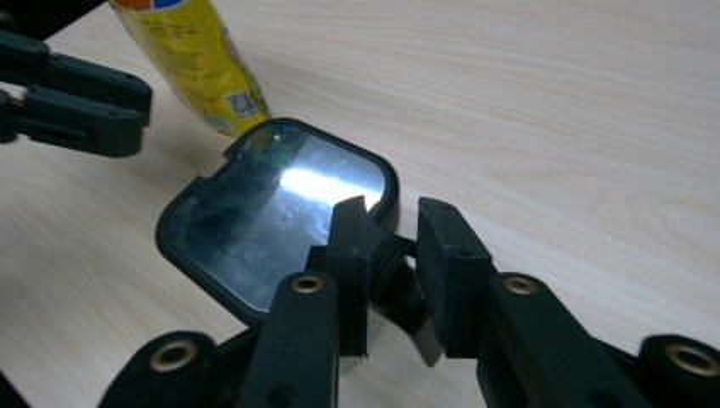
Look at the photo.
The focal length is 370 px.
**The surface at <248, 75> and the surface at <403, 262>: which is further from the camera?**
surface at <248, 75>

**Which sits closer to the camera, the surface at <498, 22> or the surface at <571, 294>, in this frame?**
surface at <571, 294>

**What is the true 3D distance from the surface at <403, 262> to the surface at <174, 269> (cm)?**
18.2

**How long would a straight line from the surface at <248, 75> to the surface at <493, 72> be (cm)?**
18.3

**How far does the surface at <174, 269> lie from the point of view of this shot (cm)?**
22.5

